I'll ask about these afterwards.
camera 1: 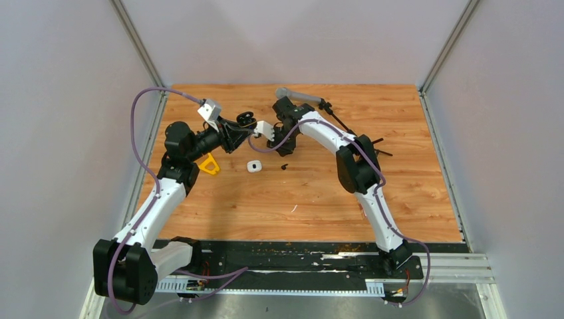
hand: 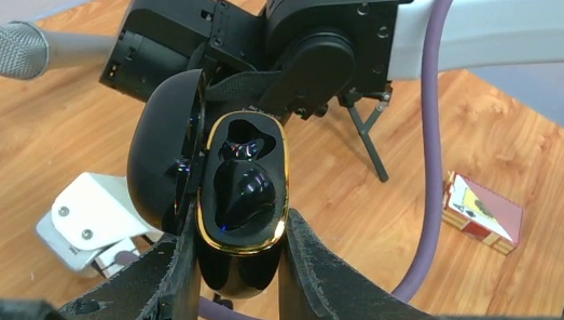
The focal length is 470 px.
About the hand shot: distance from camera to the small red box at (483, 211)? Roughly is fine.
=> 0.55 metres
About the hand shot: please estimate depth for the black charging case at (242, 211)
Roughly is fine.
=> 0.11 metres
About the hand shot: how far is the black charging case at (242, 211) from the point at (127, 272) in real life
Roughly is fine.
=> 0.03 metres
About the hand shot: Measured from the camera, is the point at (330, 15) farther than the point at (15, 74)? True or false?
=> false
